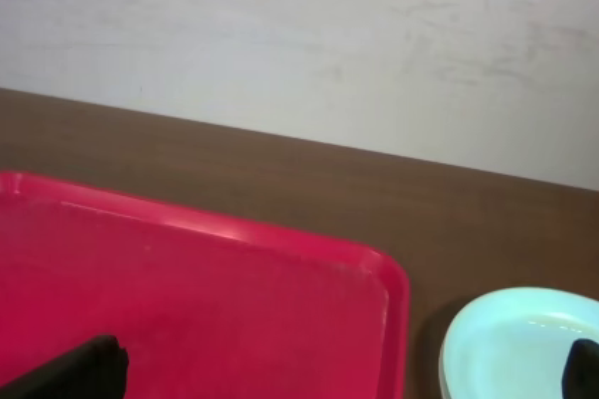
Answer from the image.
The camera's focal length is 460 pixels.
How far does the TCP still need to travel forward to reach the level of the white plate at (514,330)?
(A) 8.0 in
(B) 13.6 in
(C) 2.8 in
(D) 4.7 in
A
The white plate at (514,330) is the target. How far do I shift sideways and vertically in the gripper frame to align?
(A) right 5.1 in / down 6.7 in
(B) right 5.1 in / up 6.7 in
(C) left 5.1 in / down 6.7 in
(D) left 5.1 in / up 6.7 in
A
